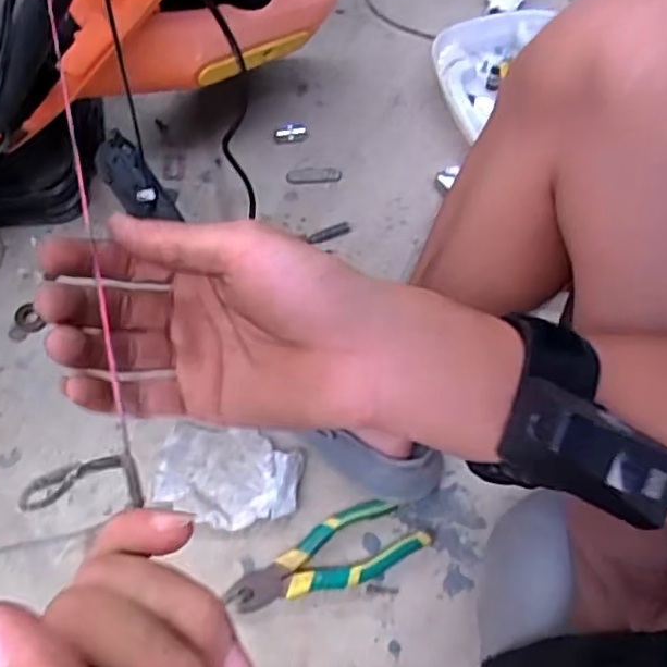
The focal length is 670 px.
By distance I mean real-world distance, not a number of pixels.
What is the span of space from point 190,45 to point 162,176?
238 millimetres

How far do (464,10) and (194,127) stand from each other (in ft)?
1.675

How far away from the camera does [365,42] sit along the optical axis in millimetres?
1003

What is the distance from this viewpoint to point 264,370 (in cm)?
26.9

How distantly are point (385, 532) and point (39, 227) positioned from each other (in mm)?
524

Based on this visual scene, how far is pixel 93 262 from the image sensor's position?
264 millimetres

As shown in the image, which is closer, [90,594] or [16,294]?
[90,594]

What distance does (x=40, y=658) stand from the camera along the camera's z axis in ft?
0.407

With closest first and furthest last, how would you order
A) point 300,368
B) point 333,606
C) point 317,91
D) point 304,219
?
point 300,368, point 333,606, point 304,219, point 317,91

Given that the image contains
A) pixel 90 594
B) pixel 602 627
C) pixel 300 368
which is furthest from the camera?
pixel 602 627

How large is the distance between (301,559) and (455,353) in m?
0.384

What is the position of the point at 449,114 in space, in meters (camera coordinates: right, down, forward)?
(0.155, -0.300, 0.905)

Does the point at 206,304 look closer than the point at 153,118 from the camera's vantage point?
Yes

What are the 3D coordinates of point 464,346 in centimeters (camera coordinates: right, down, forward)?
(5.2, 0.4, 27.8)

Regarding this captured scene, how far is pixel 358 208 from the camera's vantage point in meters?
0.825

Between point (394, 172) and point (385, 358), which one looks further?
point (394, 172)

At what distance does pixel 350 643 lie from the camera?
592mm

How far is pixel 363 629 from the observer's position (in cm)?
59.9

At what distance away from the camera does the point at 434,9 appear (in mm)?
1057

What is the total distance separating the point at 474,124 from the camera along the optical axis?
90.3cm

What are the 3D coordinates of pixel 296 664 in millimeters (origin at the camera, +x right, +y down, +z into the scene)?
(-34, 272, 576)

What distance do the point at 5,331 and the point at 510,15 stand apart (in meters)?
0.829
